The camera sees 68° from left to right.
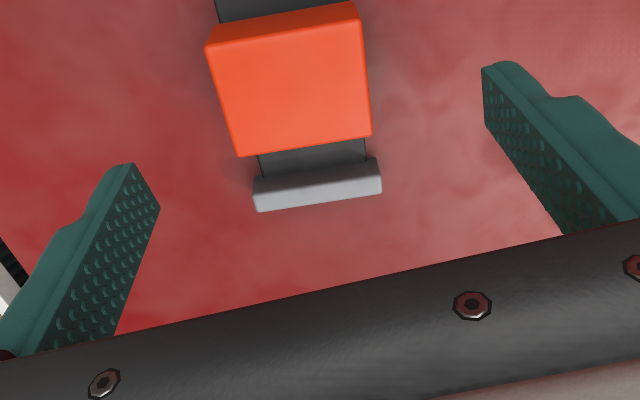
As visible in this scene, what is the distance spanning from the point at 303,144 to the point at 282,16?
50mm

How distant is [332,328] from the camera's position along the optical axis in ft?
0.203

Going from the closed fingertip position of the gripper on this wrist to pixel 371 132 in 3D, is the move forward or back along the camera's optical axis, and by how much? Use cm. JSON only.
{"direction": "forward", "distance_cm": 4.1}

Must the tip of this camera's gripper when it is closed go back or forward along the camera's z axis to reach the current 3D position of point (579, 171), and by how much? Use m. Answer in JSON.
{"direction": "back", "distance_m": 0.059}

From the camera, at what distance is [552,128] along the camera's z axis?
10.6 centimetres

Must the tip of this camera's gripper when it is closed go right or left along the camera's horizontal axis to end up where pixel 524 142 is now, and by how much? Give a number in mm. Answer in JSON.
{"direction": "right", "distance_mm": 54}

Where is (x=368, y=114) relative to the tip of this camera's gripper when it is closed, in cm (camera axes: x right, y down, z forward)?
(2.3, -1.6, 3.6)

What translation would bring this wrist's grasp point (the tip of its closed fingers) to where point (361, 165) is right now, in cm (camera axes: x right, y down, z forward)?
(2.5, 0.1, 8.7)

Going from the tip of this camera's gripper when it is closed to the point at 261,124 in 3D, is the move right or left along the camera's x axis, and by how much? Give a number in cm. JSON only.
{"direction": "left", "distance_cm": 2.0}

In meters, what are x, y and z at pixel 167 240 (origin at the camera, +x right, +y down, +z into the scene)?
(-0.087, 0.023, 0.270)

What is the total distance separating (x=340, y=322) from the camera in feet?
0.204

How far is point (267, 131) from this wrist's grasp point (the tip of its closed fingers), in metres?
0.043

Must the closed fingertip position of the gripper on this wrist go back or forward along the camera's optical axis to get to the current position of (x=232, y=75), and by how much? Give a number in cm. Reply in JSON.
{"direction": "forward", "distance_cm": 2.4}

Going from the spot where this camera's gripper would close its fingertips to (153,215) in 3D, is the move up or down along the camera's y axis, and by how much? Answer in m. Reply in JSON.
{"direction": "down", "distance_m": 0.023}

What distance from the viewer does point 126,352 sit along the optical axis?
68mm

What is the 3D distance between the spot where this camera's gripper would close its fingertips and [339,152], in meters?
0.086

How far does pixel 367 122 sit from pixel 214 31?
2.72 inches

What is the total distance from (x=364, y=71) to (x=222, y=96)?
55 mm

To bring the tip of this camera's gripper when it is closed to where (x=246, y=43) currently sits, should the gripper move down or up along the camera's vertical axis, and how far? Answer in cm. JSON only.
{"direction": "up", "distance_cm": 3.8}

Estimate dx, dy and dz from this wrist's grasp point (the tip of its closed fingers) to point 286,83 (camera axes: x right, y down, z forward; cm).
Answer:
(-0.9, -2.6, 2.7)
